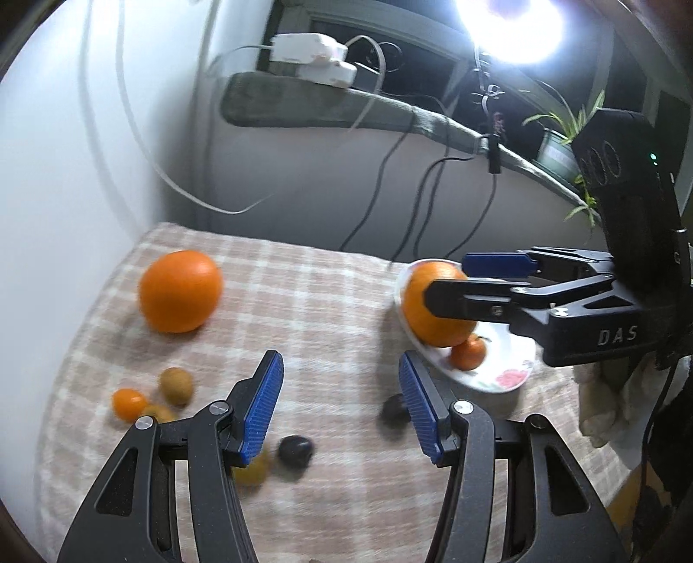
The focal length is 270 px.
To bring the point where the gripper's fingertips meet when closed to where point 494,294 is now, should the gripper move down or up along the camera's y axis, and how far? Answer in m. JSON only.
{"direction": "up", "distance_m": 0.032}

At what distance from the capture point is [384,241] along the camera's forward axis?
488mm

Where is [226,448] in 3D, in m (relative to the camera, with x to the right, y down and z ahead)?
(-0.035, 0.049, 0.065)

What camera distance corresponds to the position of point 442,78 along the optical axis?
434 mm

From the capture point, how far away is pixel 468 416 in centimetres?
6.9

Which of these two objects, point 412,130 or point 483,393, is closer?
point 483,393

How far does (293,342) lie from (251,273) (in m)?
0.094

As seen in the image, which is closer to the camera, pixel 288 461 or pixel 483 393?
pixel 288 461

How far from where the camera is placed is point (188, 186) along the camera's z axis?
1.243 feet

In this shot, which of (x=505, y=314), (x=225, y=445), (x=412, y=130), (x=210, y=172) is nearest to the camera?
(x=225, y=445)

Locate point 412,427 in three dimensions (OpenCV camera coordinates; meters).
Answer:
(0.056, 0.112, 0.188)

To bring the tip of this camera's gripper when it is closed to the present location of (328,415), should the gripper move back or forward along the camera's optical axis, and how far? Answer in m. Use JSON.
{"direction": "forward", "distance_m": 0.052}

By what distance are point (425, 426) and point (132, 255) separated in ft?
1.057

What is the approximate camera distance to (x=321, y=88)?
0.994 feet

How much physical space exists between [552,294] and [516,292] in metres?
0.017

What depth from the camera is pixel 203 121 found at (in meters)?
0.316

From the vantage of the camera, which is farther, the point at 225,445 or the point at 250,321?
the point at 250,321

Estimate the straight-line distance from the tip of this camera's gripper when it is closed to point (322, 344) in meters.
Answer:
0.100

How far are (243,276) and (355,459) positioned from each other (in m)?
0.201

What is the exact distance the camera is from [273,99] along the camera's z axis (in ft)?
1.010

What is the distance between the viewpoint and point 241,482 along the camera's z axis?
0.119 m

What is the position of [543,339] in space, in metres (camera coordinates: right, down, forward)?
(0.070, 0.018, 0.072)

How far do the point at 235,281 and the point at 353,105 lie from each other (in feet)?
0.959

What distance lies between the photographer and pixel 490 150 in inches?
13.84

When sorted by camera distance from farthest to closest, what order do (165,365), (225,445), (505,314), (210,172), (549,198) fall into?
(549,198), (210,172), (165,365), (505,314), (225,445)

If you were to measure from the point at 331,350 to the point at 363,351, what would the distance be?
2.9 centimetres

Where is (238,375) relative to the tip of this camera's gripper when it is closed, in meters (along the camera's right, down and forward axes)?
(-0.080, 0.033, 0.056)
